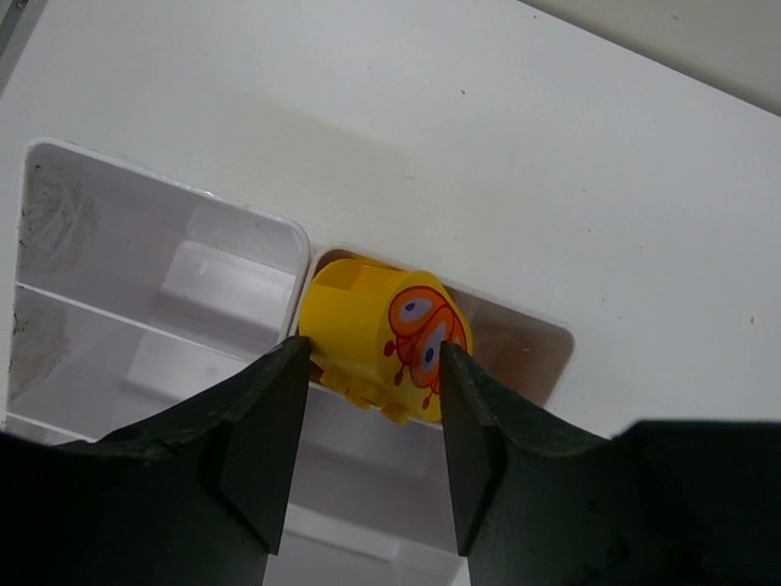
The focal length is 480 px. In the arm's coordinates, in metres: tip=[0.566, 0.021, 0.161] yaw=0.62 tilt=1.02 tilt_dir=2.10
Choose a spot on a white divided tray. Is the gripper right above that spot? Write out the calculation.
White divided tray: at (155, 286)
Spot straight below the gripper: (371, 350)
Offset right in the image ≈ -0.110 m
Offset up in the image ≈ 0.038 m
Image right, in the arm's axes = (cos(yaw), sin(yaw)) = (cos(0.62), sin(0.62)) = (0.814, 0.581)
Image up, in the arm's axes = (-sin(yaw), cos(yaw)) = (-0.581, 0.814)
Move = offset right × image right + offset up × image up = -0.110 × (0.814, 0.581) + 0.038 × (-0.581, 0.814) = (-0.112, -0.033) m
New position = tip + move = (0.566, 0.021) + (-0.112, -0.033) = (0.454, -0.012) m
Distance to move = √((-0.112)² + (-0.033)²) = 0.117 m
Lined up (within 0.02 m)? 0.117 ≥ 0.02, so no
